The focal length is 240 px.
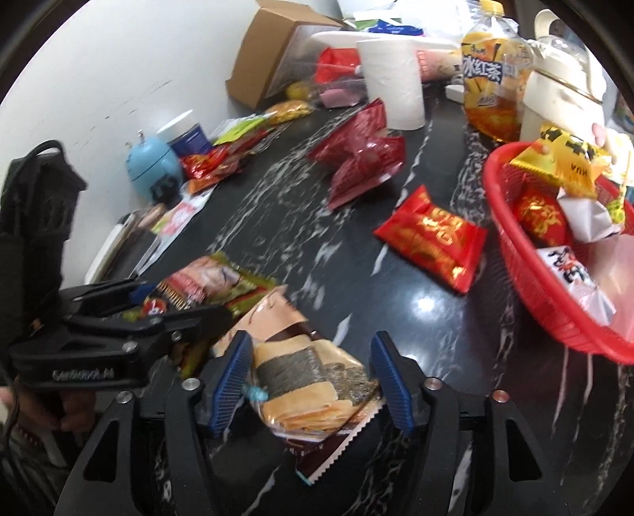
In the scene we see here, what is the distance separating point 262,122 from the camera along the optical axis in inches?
13.65

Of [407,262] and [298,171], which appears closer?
[407,262]

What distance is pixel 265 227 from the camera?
223mm

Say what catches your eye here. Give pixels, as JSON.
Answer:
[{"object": "red basket", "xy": [535, 286]}]

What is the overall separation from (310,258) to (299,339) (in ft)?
0.247

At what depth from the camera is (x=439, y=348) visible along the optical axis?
121 millimetres

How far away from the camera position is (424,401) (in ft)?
0.221

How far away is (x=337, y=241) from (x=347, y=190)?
0.048m

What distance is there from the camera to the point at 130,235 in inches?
11.59

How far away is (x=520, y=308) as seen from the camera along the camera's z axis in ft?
0.372

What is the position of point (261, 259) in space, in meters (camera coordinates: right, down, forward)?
(-0.042, -0.010, 0.199)

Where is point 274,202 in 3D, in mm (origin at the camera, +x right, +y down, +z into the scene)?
(-38, -71, 242)

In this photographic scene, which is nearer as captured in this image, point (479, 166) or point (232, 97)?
point (479, 166)

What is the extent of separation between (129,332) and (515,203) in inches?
10.04

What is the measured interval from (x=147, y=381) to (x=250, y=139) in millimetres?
379

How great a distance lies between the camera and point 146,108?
292mm

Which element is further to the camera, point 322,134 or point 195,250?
point 322,134

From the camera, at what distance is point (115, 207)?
1.010 ft
